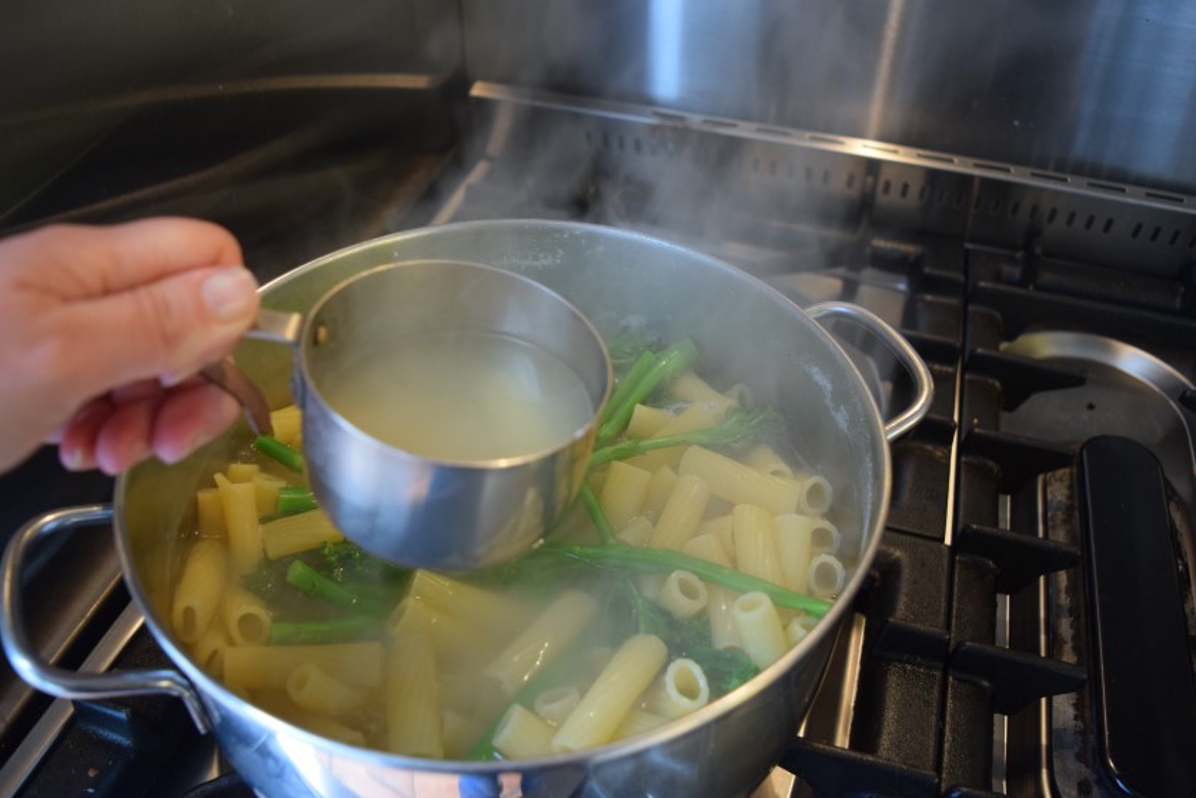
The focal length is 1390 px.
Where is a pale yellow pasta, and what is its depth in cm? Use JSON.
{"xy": [296, 655], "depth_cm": 49.0}
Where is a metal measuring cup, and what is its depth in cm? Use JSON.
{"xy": [416, 481], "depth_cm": 42.6}
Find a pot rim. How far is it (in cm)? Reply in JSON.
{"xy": [605, 750], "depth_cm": 39.8}
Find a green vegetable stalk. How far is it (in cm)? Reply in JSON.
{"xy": [678, 563], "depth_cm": 52.3}
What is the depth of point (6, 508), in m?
0.535
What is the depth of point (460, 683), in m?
0.501
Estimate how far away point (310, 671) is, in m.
0.479
